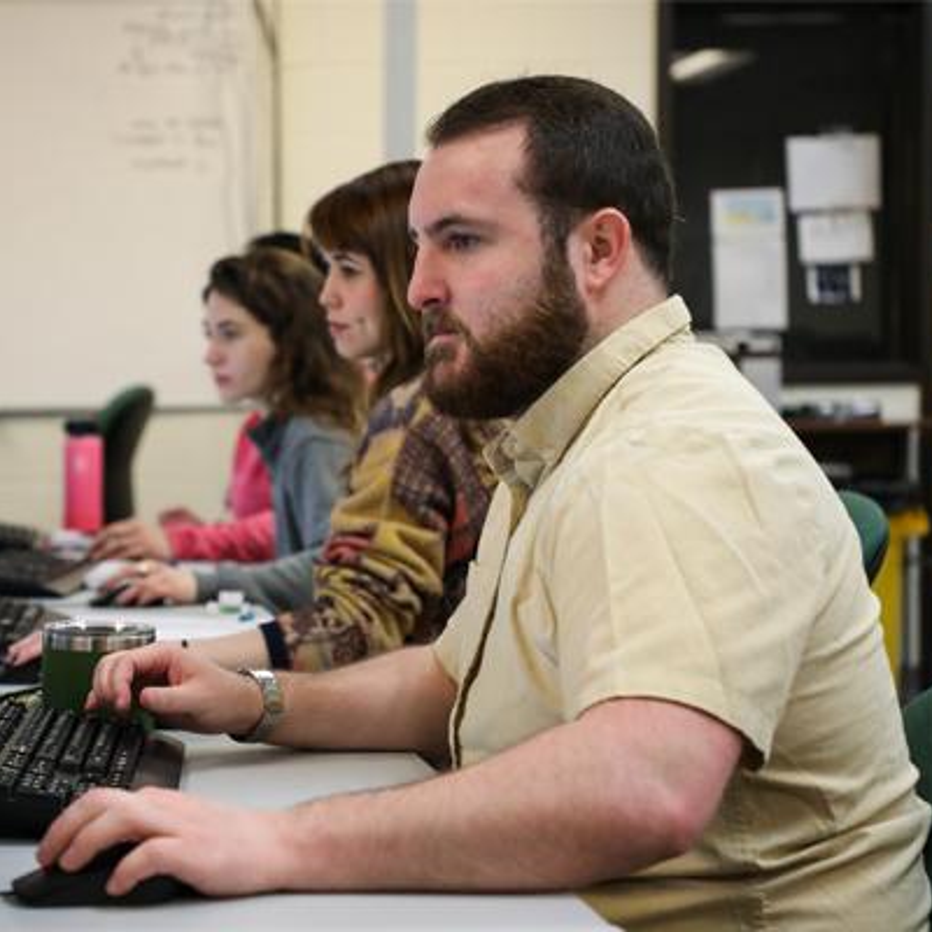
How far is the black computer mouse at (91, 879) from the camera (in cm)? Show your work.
Edges: (10, 893), (191, 889)
Real size ≈ 11.9 cm
Size in pixels = √((191 - 10)² + (893 - 889)²) = 181 px
Focal length ≈ 1600 px
Distance from the camera = focal length × real size / size in pixels = 1600 × 11.9 / 181 = 105.2 cm
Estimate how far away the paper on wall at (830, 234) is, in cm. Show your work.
Edges: (796, 238), (875, 238)
Real size ≈ 24.6 cm
Size in pixels = 875 - 796 = 79 px
Distance from the camera = focal length × real size / size in pixels = 1600 × 24.6 / 79 = 498.2 cm
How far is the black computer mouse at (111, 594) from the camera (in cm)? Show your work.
Edges: (91, 597), (133, 595)
Real size ≈ 6.7 cm
Size in pixels = √((133 - 91)² + (597 - 595)²) = 42 px
Distance from the camera = focal length × real size / size in pixels = 1600 × 6.7 / 42 = 255.2 cm
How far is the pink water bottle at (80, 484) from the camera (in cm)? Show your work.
Edges: (83, 420), (83, 534)
Real size ≈ 28.7 cm
Size in pixels = 534 - 420 = 114 px
Distance from the camera = focal length × real size / size in pixels = 1600 × 28.7 / 114 = 402.8 cm
